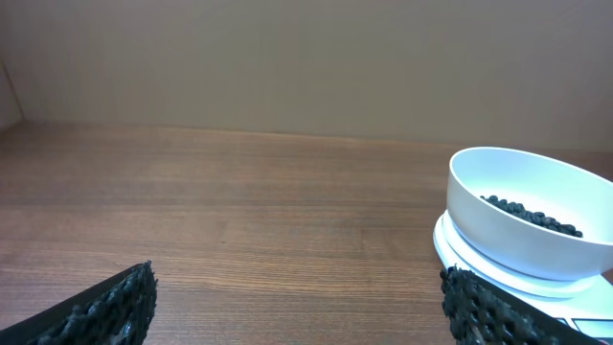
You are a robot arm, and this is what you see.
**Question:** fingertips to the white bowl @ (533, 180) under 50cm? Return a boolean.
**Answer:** True

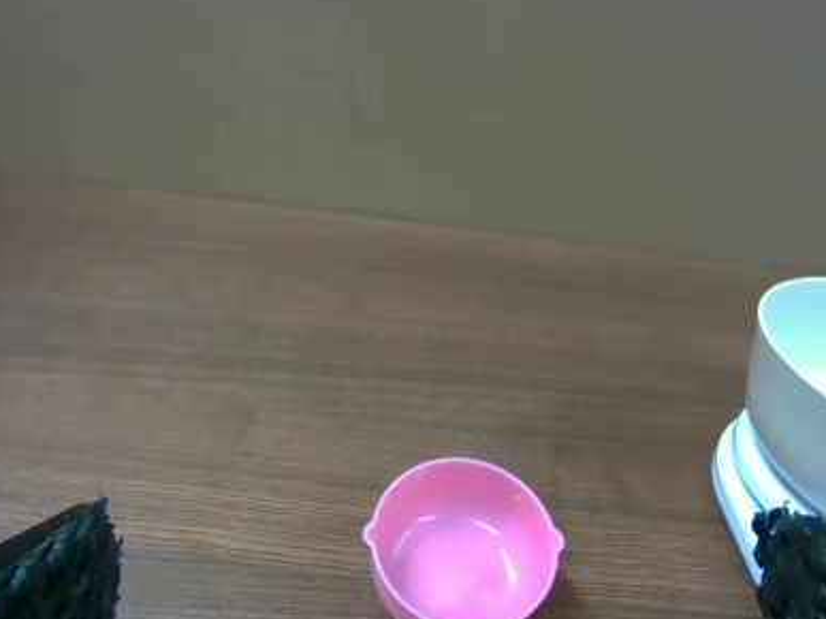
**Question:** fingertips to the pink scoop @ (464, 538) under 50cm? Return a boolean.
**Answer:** True

